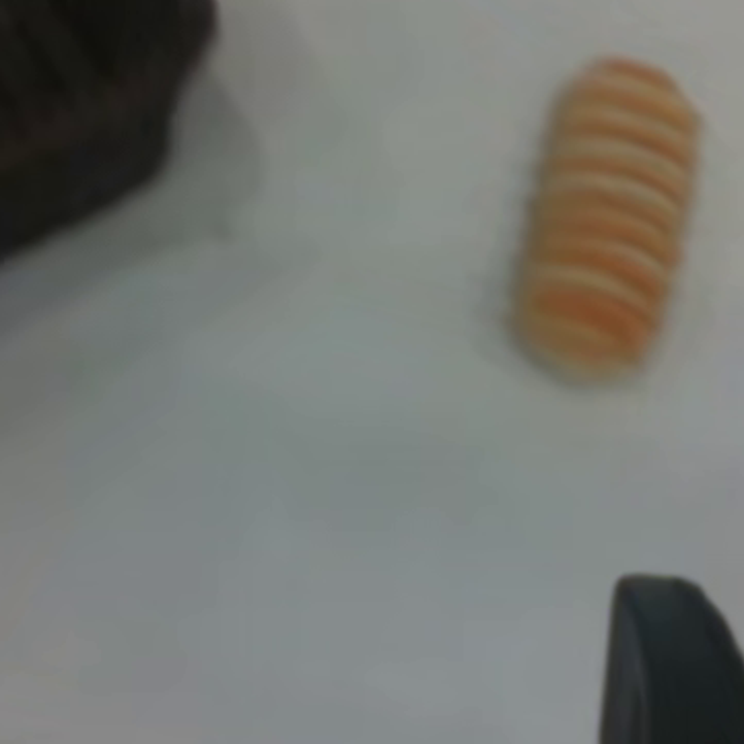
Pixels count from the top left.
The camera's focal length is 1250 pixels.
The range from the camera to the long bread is 48 centimetres.
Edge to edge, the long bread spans 6 centimetres.
